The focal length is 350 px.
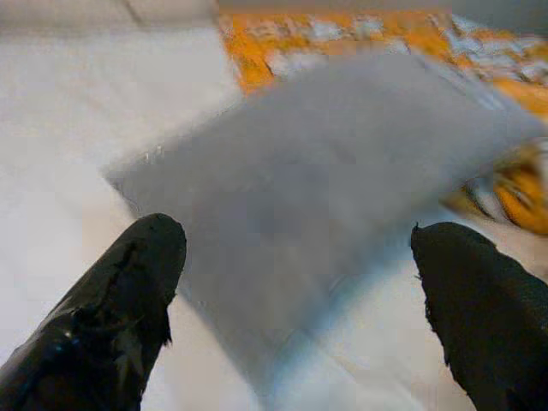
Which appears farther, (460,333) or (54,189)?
(54,189)

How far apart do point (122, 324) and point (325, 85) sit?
301mm

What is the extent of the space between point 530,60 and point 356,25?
446mm

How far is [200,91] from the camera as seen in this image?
0.673 metres

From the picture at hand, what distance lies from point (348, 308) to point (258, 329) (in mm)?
113

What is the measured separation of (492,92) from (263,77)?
18.13 inches

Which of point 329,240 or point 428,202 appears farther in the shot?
point 428,202

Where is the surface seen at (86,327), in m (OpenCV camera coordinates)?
(-0.030, 0.020, 0.057)

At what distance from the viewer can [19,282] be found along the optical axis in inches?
12.72

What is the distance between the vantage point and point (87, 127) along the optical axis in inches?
21.91

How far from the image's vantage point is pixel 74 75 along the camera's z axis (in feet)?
2.386

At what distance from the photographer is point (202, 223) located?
0.246 meters

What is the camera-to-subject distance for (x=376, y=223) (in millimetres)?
255

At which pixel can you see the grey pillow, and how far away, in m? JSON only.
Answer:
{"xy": [318, 181], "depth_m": 0.248}

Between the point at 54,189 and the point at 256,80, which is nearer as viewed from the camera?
the point at 54,189

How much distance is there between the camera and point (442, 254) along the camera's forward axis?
0.089 m

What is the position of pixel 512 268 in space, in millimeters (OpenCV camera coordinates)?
(49, 13, 71)

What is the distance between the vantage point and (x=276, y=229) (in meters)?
0.234
